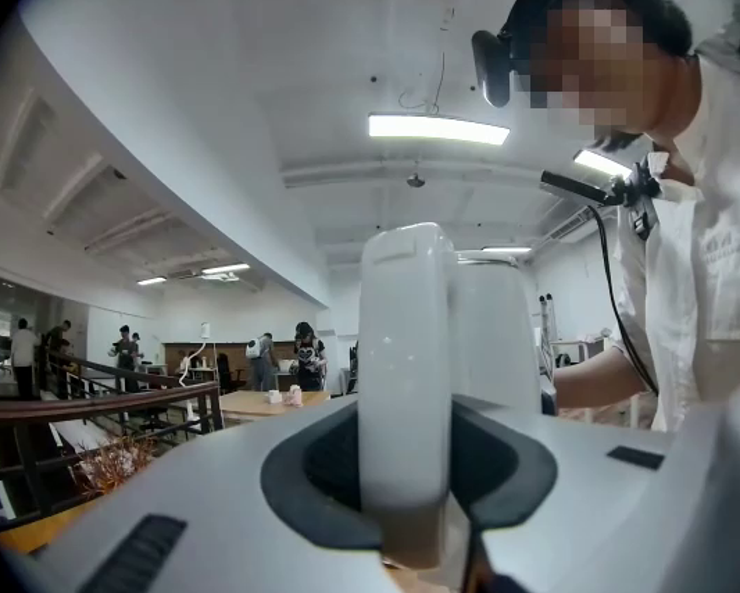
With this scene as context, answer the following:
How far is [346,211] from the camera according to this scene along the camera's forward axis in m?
3.582

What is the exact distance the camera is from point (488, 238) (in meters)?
4.137

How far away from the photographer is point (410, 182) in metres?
2.037

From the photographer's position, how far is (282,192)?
265.4 centimetres

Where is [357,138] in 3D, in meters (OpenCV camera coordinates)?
(-0.200, -1.915, 2.199)

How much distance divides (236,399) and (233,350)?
3.804 m

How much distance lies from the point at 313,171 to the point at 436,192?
75.82 inches

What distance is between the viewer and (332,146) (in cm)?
230.7

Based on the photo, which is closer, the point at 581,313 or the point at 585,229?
the point at 585,229

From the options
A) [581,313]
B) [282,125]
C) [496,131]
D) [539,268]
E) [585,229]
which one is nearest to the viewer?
[496,131]

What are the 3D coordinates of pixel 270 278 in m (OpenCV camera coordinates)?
(-1.336, -0.236, 2.714)

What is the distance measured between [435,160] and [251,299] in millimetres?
5142

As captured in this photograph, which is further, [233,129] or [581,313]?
[581,313]

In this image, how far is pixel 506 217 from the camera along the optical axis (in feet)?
11.925

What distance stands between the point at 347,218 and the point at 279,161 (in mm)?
1601

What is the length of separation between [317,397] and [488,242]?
458.0 cm

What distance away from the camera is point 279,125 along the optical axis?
76.18 inches

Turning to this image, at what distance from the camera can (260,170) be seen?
6.716ft

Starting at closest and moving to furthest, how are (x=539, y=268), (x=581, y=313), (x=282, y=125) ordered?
(x=282, y=125), (x=581, y=313), (x=539, y=268)

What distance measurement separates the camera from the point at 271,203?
2.390 meters

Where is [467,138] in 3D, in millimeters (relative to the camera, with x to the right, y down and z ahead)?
(788, -1360, 1405)

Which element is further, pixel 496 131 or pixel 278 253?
pixel 278 253

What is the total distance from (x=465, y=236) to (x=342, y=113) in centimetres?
341.2
